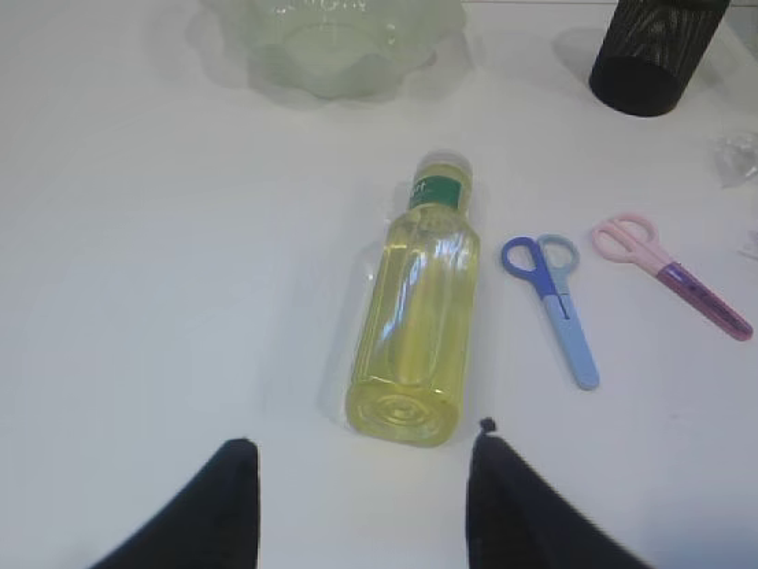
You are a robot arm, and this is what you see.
Q: is the bottle near 403,398 over 3.3 cm wide
A: yes
Q: When you look at this picture and think about how far things are from the camera, which would you say is nearer, the blue scissors or the bottle near 403,398?
A: the bottle
Q: Measure the straight-line distance from the bottle near 403,398 to the blue scissors near 547,277. Use centimeters.
A: about 16.5 cm
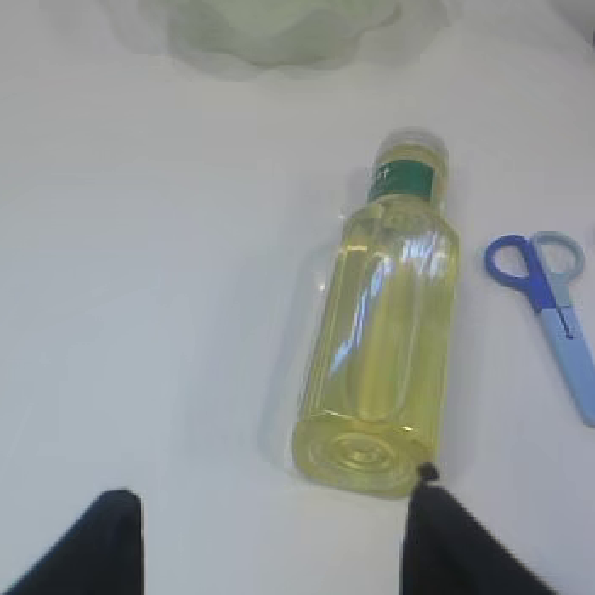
Q: When you look at this picture and think about how far things are from the camera, which would you say is nearer, the blue-handled scissors or the bottle near 368,425?
A: the bottle
Q: Measure the straight-line distance from the bottle near 368,425 to the blue-handled scissors near 546,286. Use centimeters.
A: about 16.5 cm
